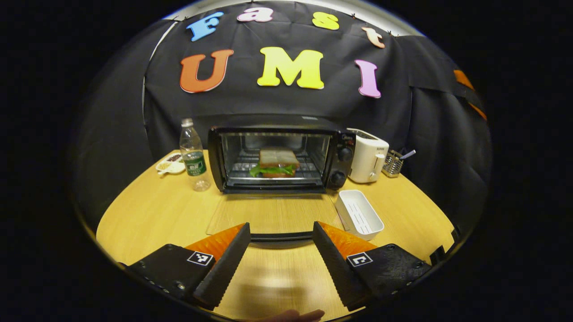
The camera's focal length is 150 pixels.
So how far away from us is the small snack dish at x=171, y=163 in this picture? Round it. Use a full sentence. Relative to the camera, the small snack dish at x=171, y=163 sits at a depth of 0.41 meters.
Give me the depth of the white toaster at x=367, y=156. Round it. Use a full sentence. The range from the camera to the white toaster at x=367, y=156 is 0.36 meters.
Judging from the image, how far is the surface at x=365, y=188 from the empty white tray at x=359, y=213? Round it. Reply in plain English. Straight-line distance, the surface at x=365, y=188 to the empty white tray at x=359, y=213: 0.14 meters.
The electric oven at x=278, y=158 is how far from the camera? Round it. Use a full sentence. Seen from the camera, the electric oven at x=278, y=158 lies at a depth of 0.35 meters.
